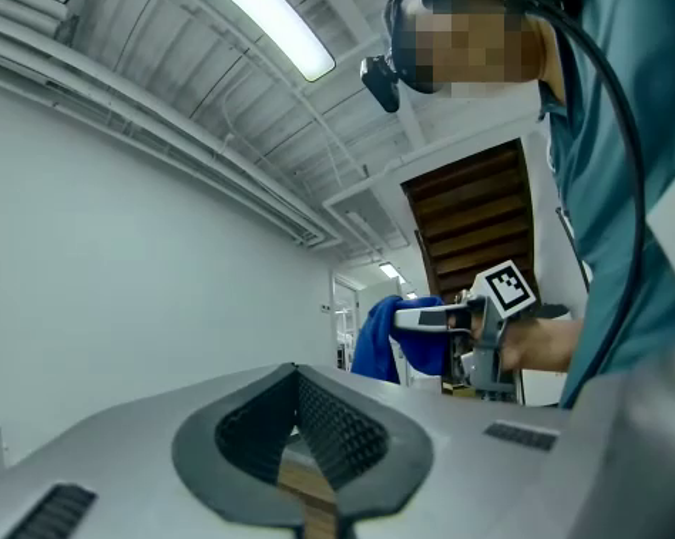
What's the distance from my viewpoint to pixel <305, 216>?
88 inches

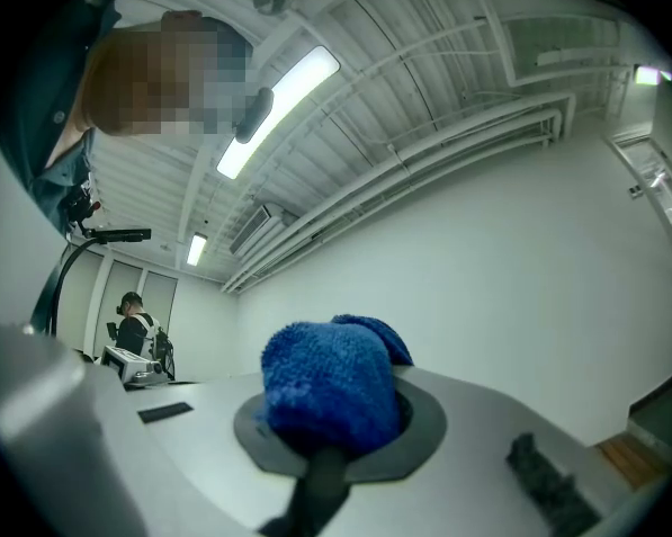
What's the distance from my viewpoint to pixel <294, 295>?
95 inches

